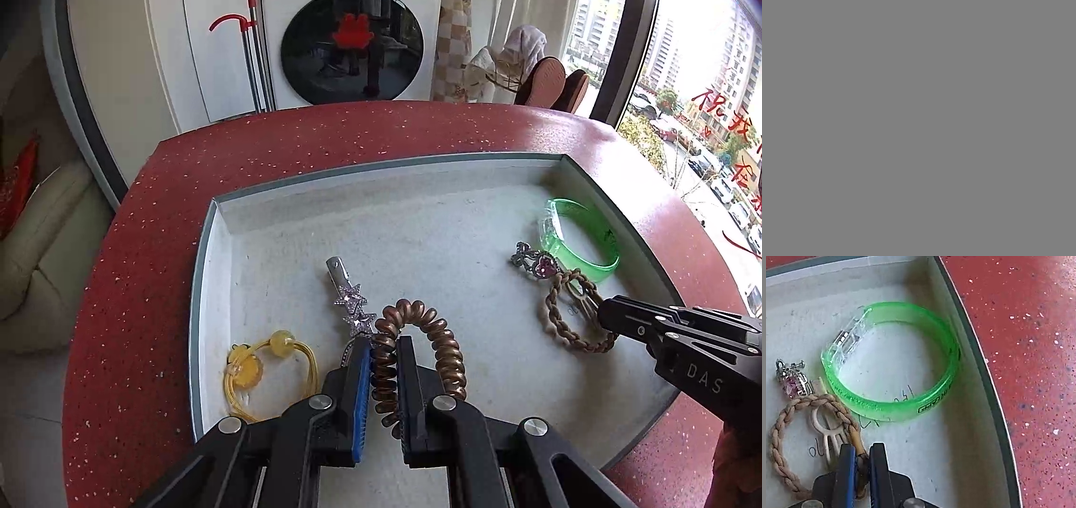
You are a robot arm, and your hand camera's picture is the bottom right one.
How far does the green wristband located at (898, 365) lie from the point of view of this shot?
Looks like 0.157 meters.
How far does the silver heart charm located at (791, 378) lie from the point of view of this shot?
Looks like 0.141 meters.
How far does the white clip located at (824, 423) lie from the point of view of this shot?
Looks like 0.134 meters.
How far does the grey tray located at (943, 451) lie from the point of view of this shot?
Looks like 0.132 meters.
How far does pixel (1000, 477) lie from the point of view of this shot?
Looks like 0.104 meters.
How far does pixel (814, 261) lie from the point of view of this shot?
Looks like 0.166 meters.
